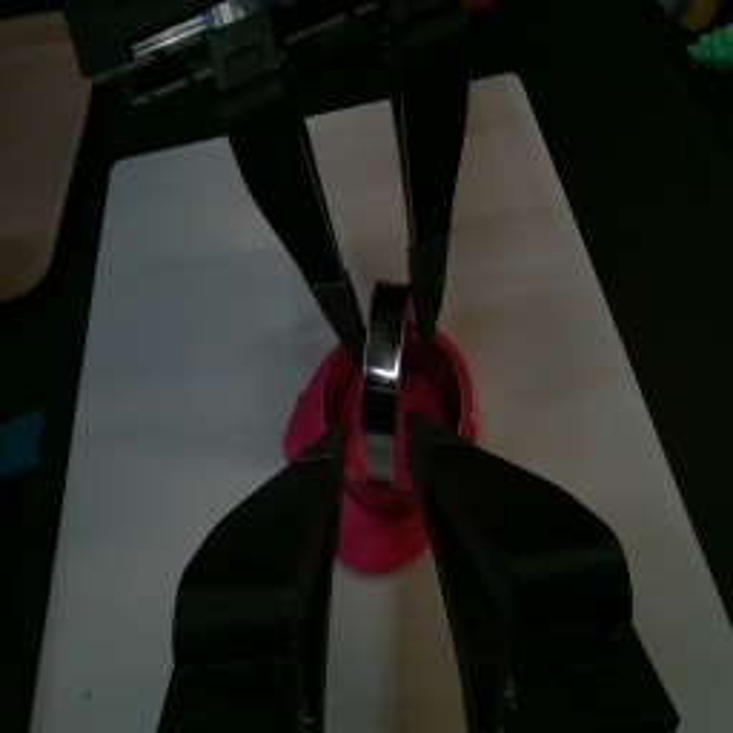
What's the straight distance from the dough at [402, 516] over to pixel [382, 362] (m)? Answer: ~0.058 m
What's the straight distance from pixel [259, 496] over to pixel [657, 651] (m)? Answer: ~0.161 m
What's the straight distance from pixel [61, 639] over to pixel [259, 625] (m)? Answer: ~0.167 m
What's the straight distance from pixel [133, 691] over to pixel [322, 614] (m)? Answer: ~0.116 m
Depth to pixel [657, 651], please. (in m) Answer: Its depth is about 0.167 m.
Is the distance from the camera to pixel [322, 614] greater than the distance to pixel [133, 691]? Yes or no? Answer: No
Pixel [259, 496] vs the dough at [402, 516], which is nearer the lens? Answer: Pixel [259, 496] is nearer.
